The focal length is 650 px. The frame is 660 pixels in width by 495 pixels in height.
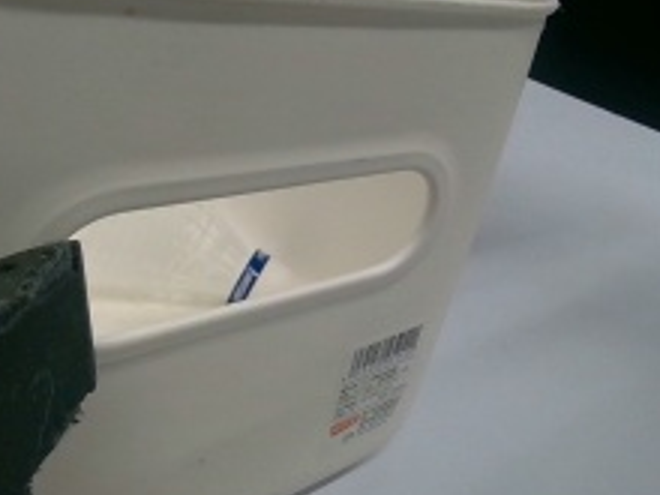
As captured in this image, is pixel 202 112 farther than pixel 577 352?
No

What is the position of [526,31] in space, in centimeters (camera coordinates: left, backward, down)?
(-4.8, -15.4, -5.2)

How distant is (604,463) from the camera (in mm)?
238

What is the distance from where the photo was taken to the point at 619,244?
15.79 inches

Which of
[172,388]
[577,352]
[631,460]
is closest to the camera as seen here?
[172,388]

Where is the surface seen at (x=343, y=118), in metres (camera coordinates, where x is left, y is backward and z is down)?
(-0.003, -0.133, -0.026)

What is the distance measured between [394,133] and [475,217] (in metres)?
0.051

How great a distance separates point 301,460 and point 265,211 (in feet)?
0.457

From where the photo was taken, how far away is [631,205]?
0.459m

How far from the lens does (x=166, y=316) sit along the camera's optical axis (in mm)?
265

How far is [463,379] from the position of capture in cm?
26.7

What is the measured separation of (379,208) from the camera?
0.236m

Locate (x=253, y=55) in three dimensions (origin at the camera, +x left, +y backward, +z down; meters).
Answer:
(0.013, -0.112, -0.033)

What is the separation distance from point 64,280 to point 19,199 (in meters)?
0.027

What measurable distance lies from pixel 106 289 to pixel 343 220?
0.104 meters

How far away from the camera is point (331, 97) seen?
12.8 cm

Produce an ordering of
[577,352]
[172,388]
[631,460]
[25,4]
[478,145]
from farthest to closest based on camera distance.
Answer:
[577,352], [631,460], [478,145], [172,388], [25,4]

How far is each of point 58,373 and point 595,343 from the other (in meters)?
0.274

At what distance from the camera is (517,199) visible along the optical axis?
43.4cm

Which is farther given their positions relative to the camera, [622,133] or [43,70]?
[622,133]

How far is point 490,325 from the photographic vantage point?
0.991 ft

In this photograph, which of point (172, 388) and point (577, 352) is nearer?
point (172, 388)
